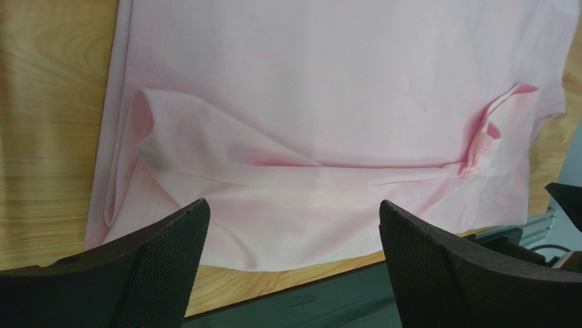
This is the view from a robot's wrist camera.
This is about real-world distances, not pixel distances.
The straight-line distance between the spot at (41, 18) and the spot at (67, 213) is 9.3 centimeters.
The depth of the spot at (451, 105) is 32.1 centimeters.
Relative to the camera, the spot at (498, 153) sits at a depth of 41.4 centimeters.
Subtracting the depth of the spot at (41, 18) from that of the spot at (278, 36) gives 6.2 centimeters.
